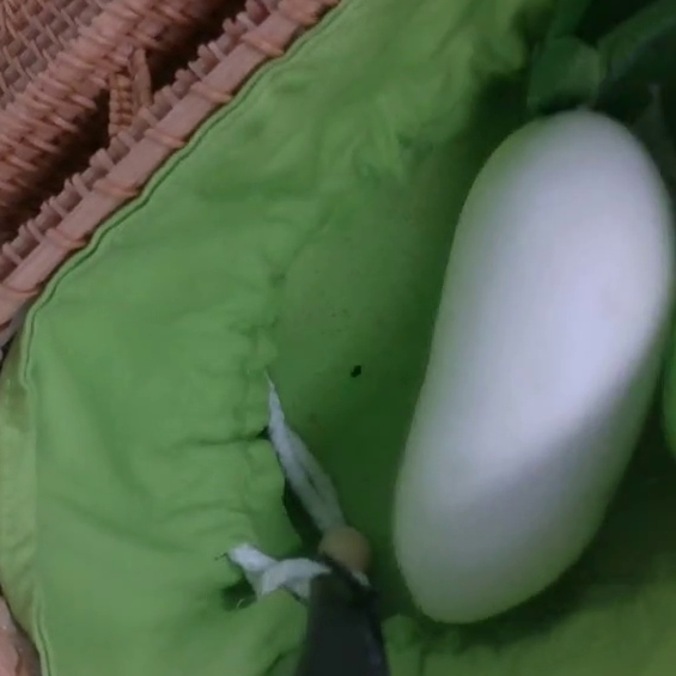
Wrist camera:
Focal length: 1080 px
What's the radish's width?
Options: 51 millimeters | 32 millimeters
51 millimeters
Can u tell how long the radish is
Options: 118 millimeters | 257 millimeters | 25 millimeters | 55 millimeters
118 millimeters
